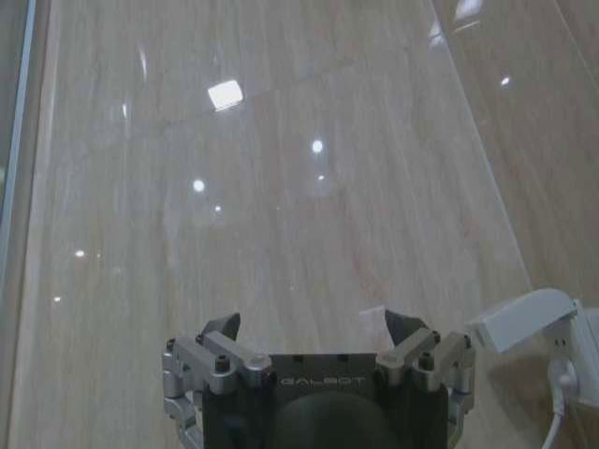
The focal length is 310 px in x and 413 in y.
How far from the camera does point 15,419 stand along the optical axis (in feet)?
1.67

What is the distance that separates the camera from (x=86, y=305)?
0.54 meters

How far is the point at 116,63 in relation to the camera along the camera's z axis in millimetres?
726

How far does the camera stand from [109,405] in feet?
1.56

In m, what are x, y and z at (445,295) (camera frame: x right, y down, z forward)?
(0.211, 0.069, 0.440)

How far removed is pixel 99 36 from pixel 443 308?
915mm

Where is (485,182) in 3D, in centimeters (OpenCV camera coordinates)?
(29.9, -6.1, 48.8)

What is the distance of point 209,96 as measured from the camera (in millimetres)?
686

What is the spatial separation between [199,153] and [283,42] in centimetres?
27.2

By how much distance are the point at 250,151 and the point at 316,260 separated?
222 mm

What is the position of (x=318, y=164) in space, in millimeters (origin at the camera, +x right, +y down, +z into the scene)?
(32, -97, 570)

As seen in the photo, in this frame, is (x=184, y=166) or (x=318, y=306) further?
(x=184, y=166)

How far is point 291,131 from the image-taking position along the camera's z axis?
24.18 inches

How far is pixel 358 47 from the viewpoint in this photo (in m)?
0.66

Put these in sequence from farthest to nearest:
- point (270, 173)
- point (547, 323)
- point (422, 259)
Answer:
point (270, 173) > point (422, 259) > point (547, 323)

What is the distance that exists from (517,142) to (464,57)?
16.4cm

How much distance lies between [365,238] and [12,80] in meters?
0.91

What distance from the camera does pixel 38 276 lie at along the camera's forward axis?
579 mm

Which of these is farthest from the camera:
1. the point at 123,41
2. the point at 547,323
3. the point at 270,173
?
the point at 123,41

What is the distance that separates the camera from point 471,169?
50.7 centimetres

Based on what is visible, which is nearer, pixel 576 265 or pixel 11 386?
pixel 576 265

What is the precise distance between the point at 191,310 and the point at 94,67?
1.840 ft

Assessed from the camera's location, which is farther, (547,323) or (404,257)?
(404,257)
